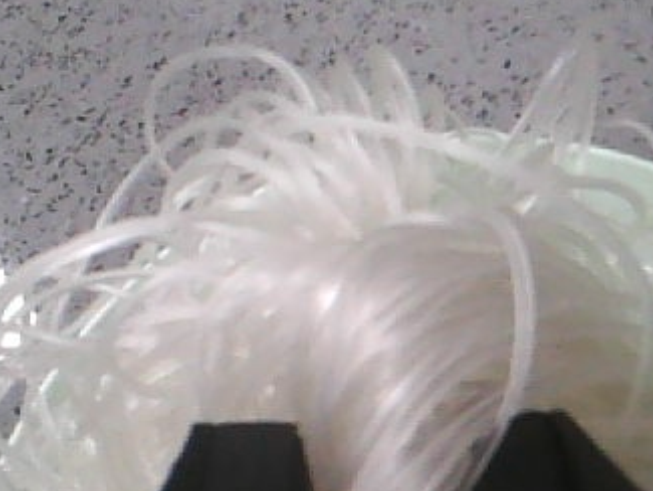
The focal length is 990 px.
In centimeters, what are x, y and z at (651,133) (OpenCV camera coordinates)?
(7.0, -2.4, 21.0)

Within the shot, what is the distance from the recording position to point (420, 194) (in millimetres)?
142

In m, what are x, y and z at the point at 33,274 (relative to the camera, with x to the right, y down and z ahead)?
(-0.069, 0.007, 0.235)

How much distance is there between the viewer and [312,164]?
146 mm

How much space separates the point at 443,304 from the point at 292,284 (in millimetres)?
22

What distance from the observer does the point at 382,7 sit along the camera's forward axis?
0.25 m

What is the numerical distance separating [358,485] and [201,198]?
7.8 cm

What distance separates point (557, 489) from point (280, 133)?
0.278ft

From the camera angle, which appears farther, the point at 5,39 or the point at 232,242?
the point at 5,39

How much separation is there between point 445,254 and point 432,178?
20 millimetres

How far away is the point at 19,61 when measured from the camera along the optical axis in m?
0.28

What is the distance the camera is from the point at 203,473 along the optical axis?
95 millimetres

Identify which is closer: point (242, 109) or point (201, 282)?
point (201, 282)

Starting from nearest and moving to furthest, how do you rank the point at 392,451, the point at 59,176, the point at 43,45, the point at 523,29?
the point at 392,451 → the point at 523,29 → the point at 59,176 → the point at 43,45

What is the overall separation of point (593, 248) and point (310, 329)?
0.174ft

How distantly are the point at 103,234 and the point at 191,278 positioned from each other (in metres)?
0.06

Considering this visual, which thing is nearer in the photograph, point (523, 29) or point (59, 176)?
point (523, 29)

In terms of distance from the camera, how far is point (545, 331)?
132mm

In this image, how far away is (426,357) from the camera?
11.7 cm

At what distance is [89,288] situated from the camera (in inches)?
8.17

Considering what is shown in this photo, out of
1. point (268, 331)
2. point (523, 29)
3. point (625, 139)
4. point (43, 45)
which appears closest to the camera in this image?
point (268, 331)

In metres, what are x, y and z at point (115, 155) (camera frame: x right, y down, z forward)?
(-0.055, -0.023, 0.258)

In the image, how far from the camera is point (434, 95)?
0.772ft
